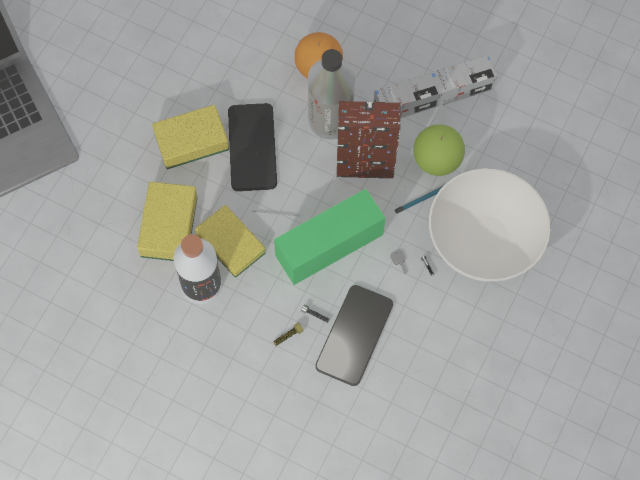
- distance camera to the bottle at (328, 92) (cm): 188
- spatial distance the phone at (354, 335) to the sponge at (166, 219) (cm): 33
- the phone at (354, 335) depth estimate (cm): 189
